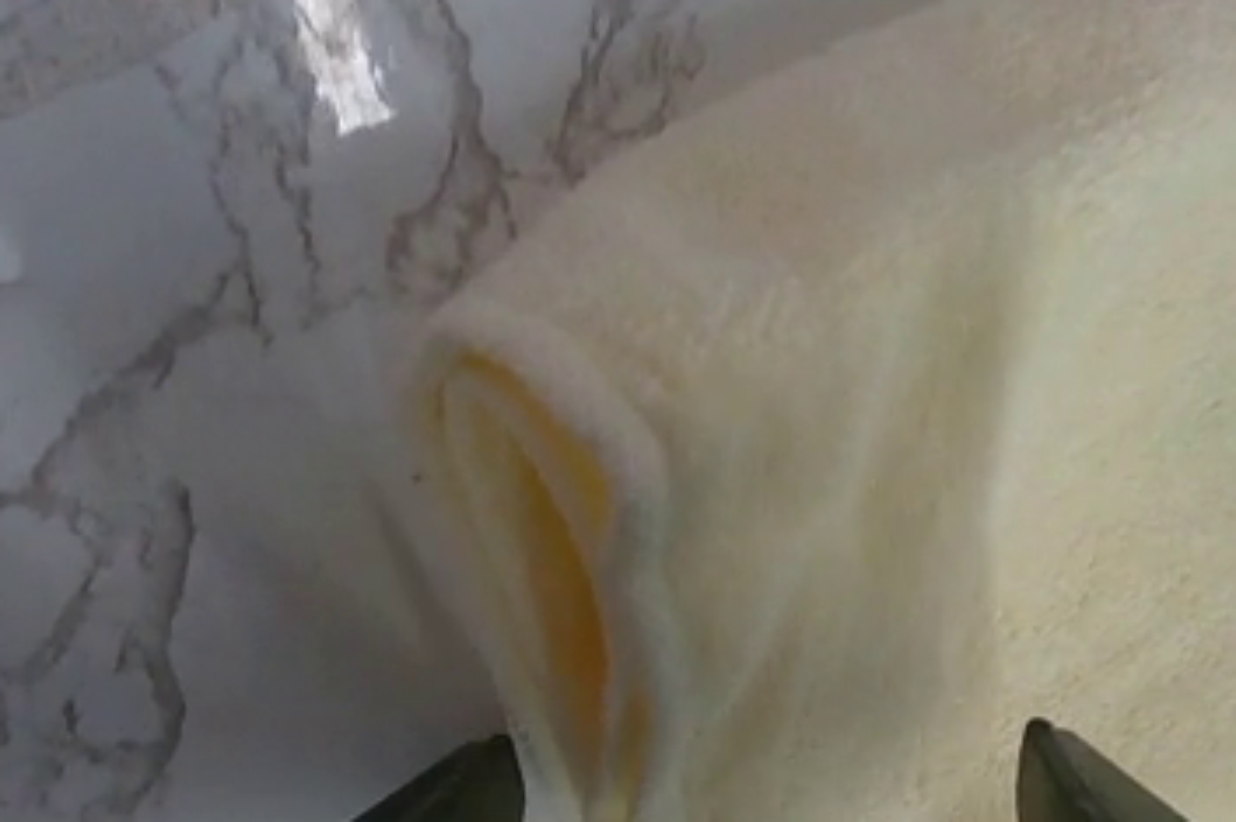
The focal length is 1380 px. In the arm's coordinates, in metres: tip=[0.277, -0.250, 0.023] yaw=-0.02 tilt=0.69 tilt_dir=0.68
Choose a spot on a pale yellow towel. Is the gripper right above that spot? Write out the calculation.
Pale yellow towel: pixel (1167, 337)
Going straight down, the gripper lands at: (757, 767)
Gap right in the picture ≈ 0.049 m
Gap up in the picture ≈ 0.042 m
Picture right, in the arm's axes = (cos(yaw), sin(yaw)) = (cos(-0.02), sin(-0.02)) = (1.000, -0.020)
Picture up, in the arm's axes = (-sin(yaw), cos(yaw)) = (0.020, 1.000)
Move = gap right × picture right + gap up × picture up = 0.049 × (1.000, -0.020) + 0.042 × (0.020, 1.000) = (0.050, 0.041) m
New position = tip + move = (0.277, -0.250) + (0.050, 0.041) = (0.327, -0.209) m
Length of the move = √(0.050² + 0.041²) = 0.065 m
Lined up (within 0.02 m)? 0.065 ≥ 0.02, so no
